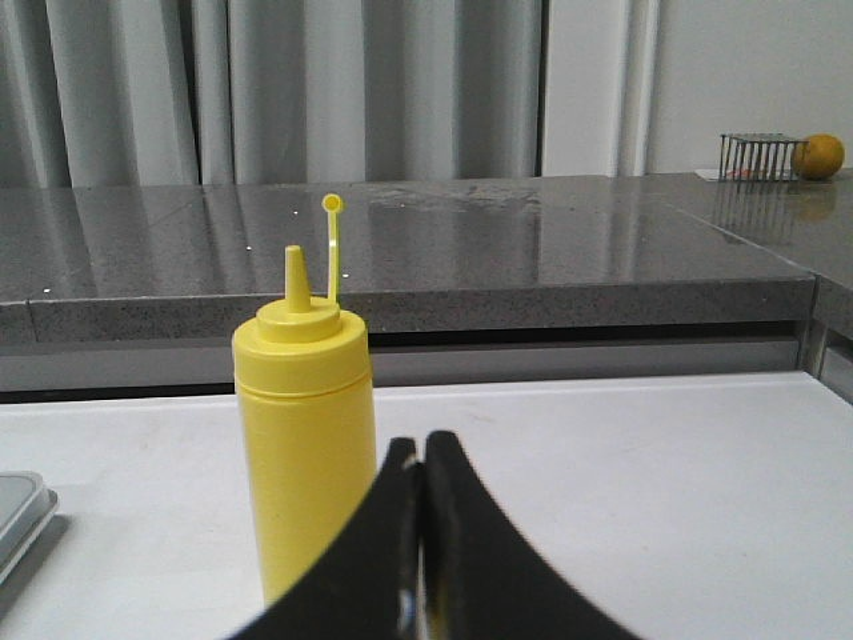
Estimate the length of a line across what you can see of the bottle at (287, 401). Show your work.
True span ≈ 5.9 cm
Edge pixels: (239, 407), (370, 391)
Span in pixels = √((370 − 239)² + (407 − 391)²) = 132 px
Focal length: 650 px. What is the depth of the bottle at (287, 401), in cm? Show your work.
Distance = focal length × true span ÷ span in pixels = 650 × 5.9 ÷ 132 = 29.1 cm
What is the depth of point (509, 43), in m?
1.141
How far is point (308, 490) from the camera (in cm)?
29.7
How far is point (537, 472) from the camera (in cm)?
47.8
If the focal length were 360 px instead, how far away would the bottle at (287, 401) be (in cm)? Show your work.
Distance = focal length × true span ÷ span in pixels = 360 × 5.9 ÷ 132 = 16.1 cm
